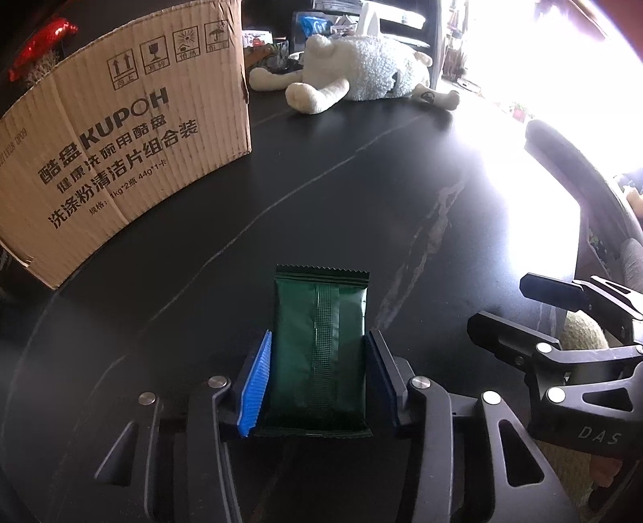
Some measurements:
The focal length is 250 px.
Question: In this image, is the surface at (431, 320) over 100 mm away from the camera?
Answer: Yes

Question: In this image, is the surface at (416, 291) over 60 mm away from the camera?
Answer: Yes

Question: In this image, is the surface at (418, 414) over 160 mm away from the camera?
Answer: No

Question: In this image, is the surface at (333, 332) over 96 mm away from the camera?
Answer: Yes

